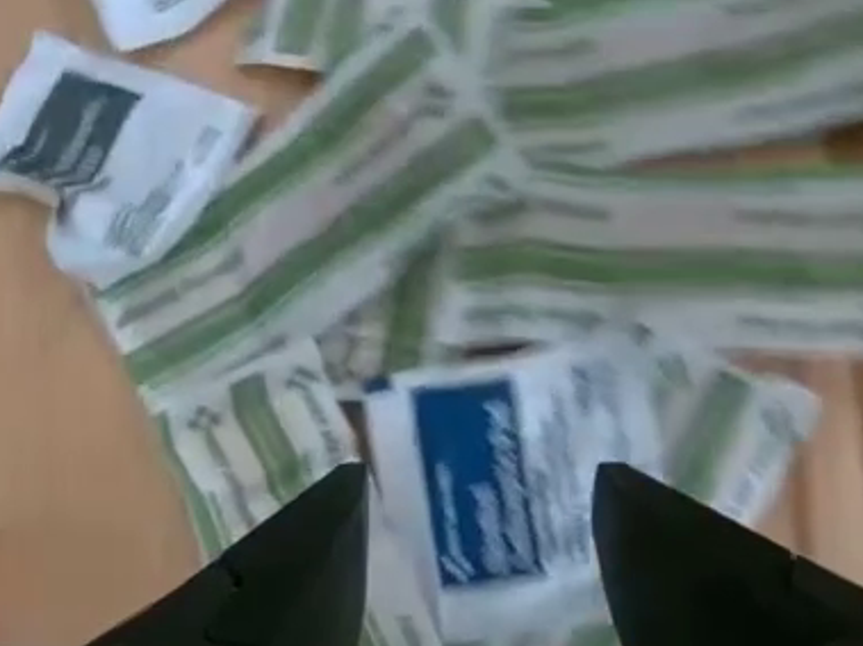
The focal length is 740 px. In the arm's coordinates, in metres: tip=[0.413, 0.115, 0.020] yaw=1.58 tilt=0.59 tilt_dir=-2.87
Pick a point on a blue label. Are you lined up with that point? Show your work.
Blue label: at (504, 501)
Spot straight below the gripper: (504, 496)
Gap right in the picture ~ 0.000 m
Gap up in the picture ~ -0.001 m
Picture right, in the arm's axes = (cos(yaw), sin(yaw)) = (cos(1.58), sin(1.58)) = (-0.009, 1.000)
Picture up, in the arm's axes = (-sin(yaw), cos(yaw)) = (-1.000, -0.009)
Move = gap right * picture right + gap up * picture up = 0.000 * (-0.009, 1.000) + (-0.001) * (-1.000, -0.009) = (0.001, 0.000) m
New position = tip + move = (0.413, 0.115) + (0.001, 0.000) = (0.414, 0.115) m
Distance to move = sqrt(0.001**2 + 0.000**2) = 0.001 m
Lined up (within 0.02 m)? 0.001 < 0.02, so yes
